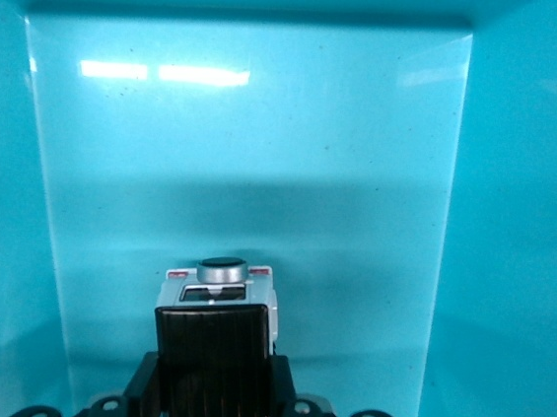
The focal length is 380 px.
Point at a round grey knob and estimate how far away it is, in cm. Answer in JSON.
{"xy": [222, 268], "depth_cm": 16.1}
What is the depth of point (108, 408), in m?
0.115
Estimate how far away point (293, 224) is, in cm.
21.4
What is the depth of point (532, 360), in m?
0.171
